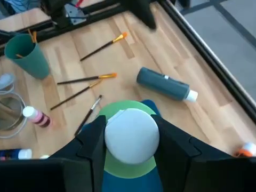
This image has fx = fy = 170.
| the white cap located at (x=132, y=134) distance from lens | 8.4cm. |
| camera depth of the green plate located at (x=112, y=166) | 10.4cm. |
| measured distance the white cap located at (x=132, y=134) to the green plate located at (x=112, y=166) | 3.3cm. |
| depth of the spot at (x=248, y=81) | 148.1cm. |
